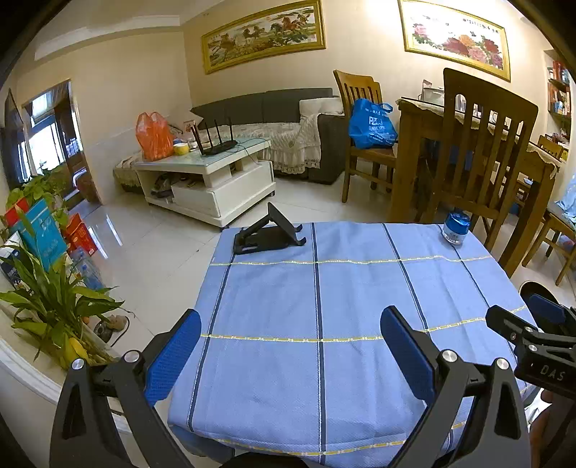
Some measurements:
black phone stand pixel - (266, 234)
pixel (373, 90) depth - 121.0 centimeters
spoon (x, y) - No spoon in this image
